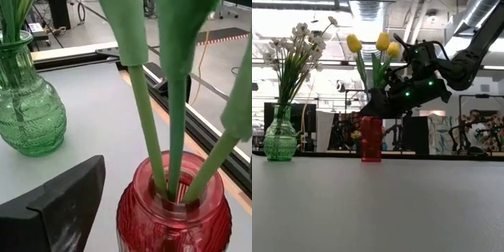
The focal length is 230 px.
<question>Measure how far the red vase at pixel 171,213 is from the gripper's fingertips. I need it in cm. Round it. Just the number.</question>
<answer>3</answer>
